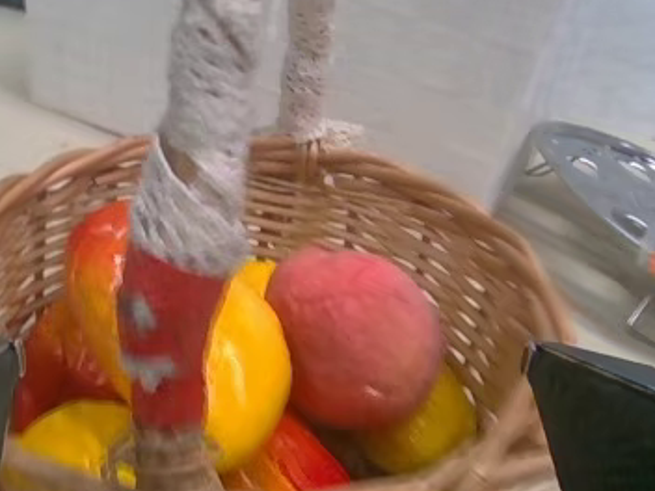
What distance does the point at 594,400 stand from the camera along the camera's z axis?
3.47 inches

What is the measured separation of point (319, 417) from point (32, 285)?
11.0 cm

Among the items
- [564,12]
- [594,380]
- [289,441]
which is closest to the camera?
[594,380]

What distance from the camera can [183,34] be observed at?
0.104 meters

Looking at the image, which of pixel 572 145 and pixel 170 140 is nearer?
pixel 170 140

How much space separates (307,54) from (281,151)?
42 millimetres

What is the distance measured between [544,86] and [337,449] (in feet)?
0.853

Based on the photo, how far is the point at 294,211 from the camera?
0.305m

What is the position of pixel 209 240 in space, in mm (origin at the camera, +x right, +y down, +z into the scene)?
(-17, -1, 105)

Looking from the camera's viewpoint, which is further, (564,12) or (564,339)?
(564,12)

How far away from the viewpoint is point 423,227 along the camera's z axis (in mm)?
285

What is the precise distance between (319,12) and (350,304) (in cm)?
10.0

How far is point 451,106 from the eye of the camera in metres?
0.417

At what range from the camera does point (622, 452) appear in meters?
0.082

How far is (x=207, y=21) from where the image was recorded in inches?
4.02

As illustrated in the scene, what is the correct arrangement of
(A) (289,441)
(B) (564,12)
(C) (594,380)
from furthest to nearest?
(B) (564,12) > (A) (289,441) > (C) (594,380)

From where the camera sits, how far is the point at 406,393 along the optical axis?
0.231m

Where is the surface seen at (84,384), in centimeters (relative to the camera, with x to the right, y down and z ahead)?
(-7.3, 4.2, 21.4)

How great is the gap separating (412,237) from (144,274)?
19.3 centimetres

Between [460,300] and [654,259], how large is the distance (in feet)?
0.561

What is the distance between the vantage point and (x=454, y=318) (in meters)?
0.276

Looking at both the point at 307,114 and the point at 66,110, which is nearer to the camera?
the point at 307,114

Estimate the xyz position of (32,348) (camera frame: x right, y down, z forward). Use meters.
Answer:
(-0.096, 0.033, 0.228)
